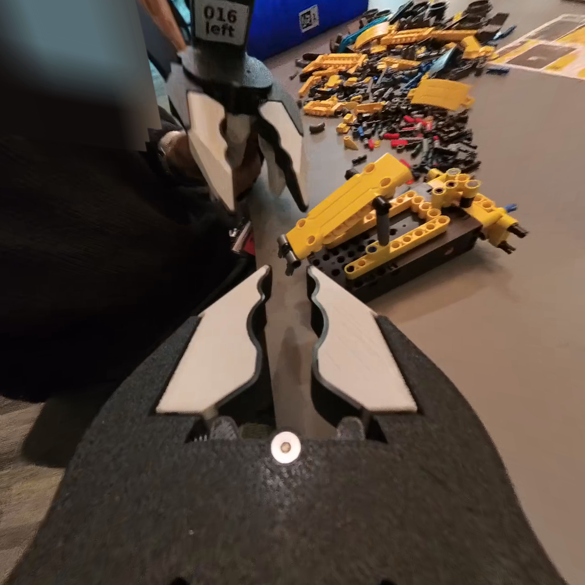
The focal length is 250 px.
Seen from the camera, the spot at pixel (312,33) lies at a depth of 54.0 cm.
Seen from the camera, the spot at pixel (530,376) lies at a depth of 13.2 cm.
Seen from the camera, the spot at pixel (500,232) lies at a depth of 15.2 cm.
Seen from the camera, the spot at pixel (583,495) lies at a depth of 10.5 cm.
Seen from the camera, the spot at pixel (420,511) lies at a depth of 4.3 cm.
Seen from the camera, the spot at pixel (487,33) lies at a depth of 31.9 cm.
